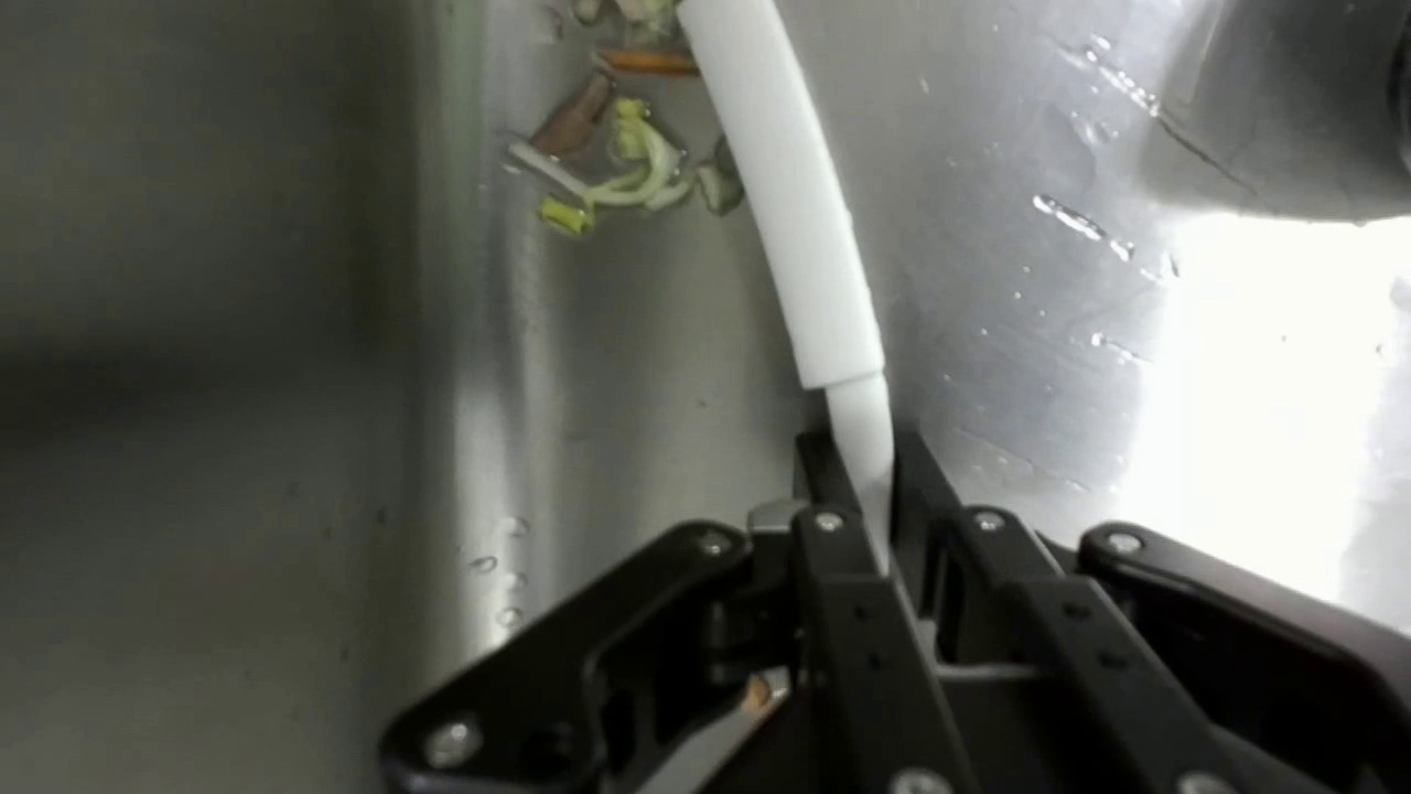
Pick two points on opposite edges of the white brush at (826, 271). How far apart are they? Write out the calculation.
Actual size: about 1.7 cm
Edge pixels: (777, 288), (860, 260)
Size in the image = sqrt((860 - 777)^2 + (288 - 260)^2) = 88 px
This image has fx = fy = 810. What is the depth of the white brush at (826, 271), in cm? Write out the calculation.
Depth = focal length * actual size / size in the image = 810 * 1.7 / 88 = 15.6 cm
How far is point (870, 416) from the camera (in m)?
0.16
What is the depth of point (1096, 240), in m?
0.16
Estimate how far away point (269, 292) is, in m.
0.18
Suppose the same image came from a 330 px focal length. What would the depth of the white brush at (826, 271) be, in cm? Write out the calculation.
Depth = focal length * actual size / size in the image = 330 * 1.7 / 88 = 6.4 cm
